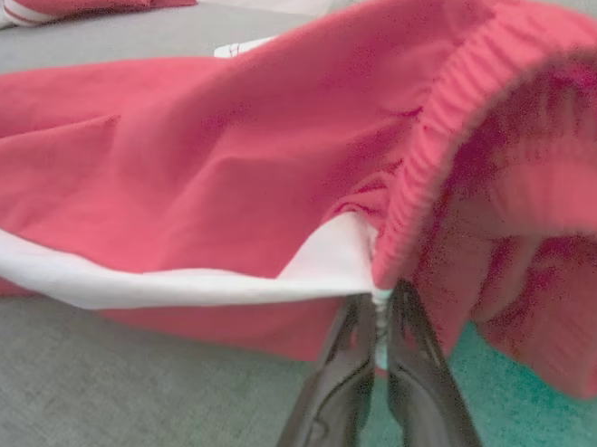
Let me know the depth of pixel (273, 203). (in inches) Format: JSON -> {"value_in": 4.7}
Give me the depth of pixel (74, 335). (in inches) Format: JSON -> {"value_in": 6.1}
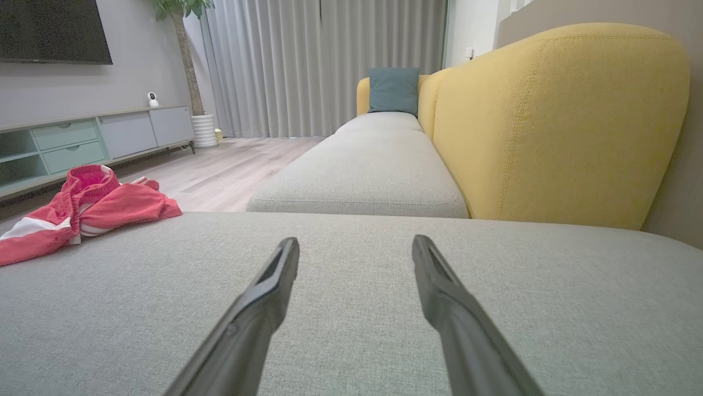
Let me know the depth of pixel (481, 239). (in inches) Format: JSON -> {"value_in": 15.0}
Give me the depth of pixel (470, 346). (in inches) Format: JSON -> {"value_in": 2.4}
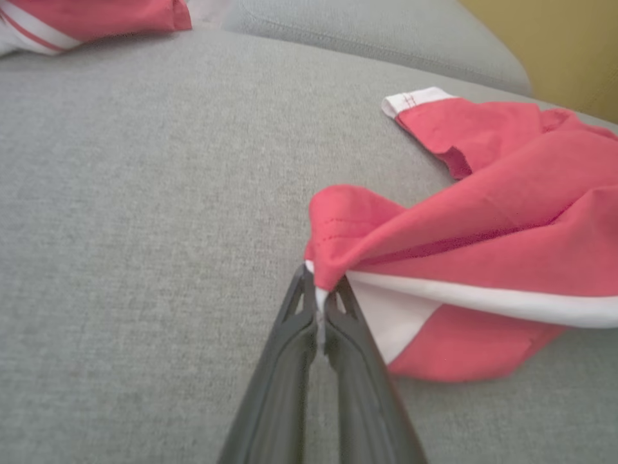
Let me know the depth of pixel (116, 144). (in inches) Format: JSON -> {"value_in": 6.4}
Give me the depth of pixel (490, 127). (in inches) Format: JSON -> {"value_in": 8.6}
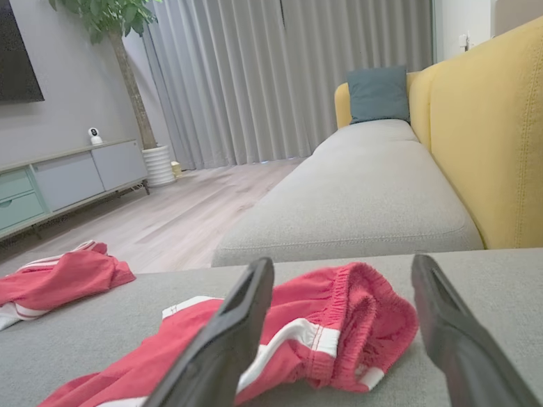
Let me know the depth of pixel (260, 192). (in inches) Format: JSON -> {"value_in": 103.9}
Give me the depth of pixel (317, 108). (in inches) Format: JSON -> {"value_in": 148.6}
